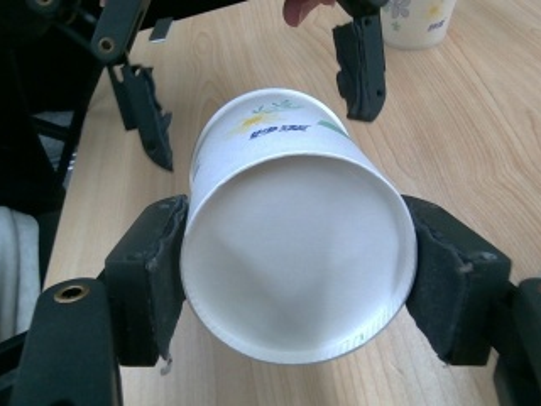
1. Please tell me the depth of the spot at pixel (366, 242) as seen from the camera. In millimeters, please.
Roughly 81 mm from the viewpoint.
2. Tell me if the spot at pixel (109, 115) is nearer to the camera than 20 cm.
nope
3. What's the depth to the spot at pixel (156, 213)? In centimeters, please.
Roughly 8.8 cm from the viewpoint.
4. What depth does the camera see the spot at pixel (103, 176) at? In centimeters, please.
Estimated at 29.8 cm.
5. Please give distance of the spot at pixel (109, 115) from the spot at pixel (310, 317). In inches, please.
About 12.9 in apart.
